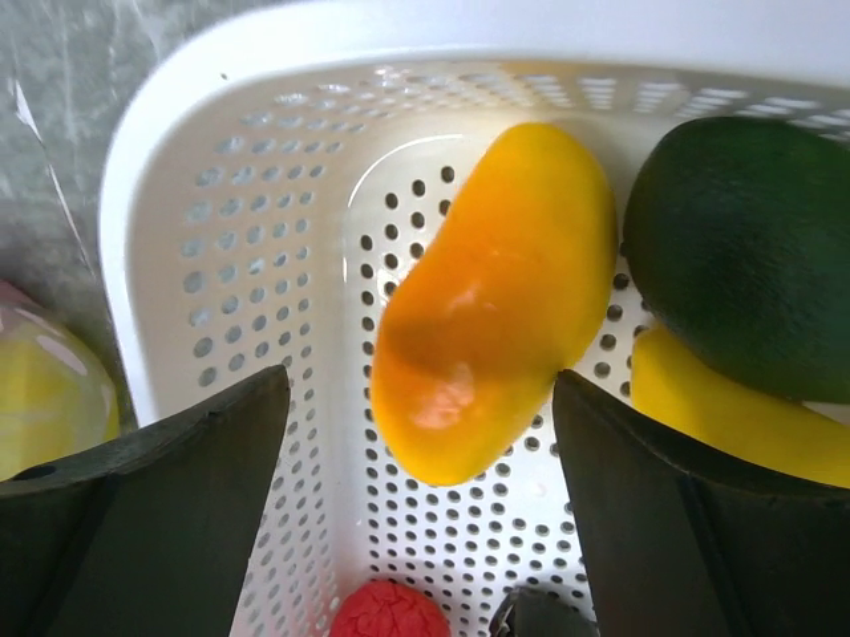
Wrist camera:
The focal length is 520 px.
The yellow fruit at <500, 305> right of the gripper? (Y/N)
Y.
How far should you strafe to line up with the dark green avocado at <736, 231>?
Right 7.0 cm.
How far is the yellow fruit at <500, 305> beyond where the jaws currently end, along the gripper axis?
1.1 cm.
